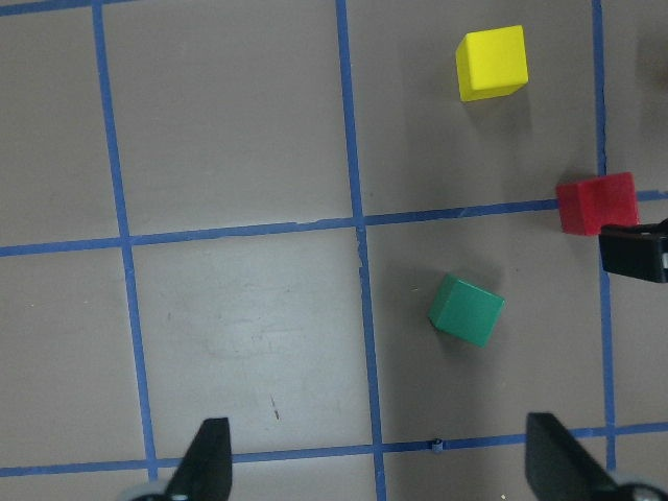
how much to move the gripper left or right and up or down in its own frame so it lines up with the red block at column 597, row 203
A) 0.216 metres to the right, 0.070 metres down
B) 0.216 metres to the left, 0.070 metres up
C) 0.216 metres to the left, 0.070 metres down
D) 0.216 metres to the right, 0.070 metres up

D)

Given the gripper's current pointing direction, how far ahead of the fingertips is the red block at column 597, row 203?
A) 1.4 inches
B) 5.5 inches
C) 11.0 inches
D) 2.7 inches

C)

